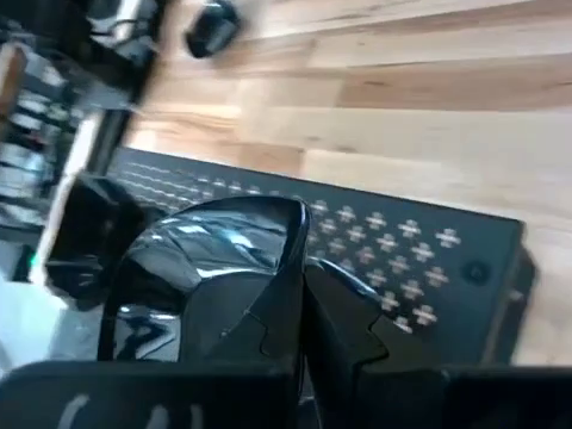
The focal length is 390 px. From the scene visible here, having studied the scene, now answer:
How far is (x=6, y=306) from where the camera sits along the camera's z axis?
10.147 feet

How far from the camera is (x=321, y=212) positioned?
0.195 meters

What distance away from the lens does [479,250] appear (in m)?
0.148

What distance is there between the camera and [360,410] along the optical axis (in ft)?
0.198

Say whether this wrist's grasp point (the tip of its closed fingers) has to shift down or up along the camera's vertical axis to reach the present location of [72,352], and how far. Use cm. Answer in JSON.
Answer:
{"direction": "down", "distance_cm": 9.4}

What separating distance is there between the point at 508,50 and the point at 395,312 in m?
0.241

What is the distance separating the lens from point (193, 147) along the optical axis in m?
0.509

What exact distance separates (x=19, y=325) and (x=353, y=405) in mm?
3546

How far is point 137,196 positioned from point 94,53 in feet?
1.287

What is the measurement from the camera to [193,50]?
517 mm

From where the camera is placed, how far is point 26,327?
108.77 inches

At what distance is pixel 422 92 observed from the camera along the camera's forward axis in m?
0.328

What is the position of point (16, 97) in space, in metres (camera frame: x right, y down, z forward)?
(-0.974, -0.423, 1.350)

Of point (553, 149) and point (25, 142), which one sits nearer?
point (553, 149)

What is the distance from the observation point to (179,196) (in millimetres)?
271

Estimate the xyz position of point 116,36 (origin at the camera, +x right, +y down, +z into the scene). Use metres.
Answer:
(-0.295, -0.309, 0.659)

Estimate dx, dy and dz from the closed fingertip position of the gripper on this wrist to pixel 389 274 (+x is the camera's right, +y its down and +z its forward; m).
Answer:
(0.038, 0.006, 0.057)

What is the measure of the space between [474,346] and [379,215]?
0.211 ft

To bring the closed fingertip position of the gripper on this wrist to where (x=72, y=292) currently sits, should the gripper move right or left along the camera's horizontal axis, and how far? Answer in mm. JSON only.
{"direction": "left", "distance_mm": 155}

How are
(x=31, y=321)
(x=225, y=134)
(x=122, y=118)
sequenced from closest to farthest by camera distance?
(x=225, y=134)
(x=122, y=118)
(x=31, y=321)

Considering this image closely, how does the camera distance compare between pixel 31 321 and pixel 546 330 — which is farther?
pixel 31 321

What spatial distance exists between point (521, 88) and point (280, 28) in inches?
10.97

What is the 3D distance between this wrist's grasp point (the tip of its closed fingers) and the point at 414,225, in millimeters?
75

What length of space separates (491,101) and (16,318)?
3.587 metres

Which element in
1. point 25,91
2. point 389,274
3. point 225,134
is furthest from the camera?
point 25,91

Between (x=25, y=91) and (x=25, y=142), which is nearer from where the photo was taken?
(x=25, y=91)

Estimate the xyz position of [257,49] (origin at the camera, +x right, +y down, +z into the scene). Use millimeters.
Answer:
(-35, -202, 474)
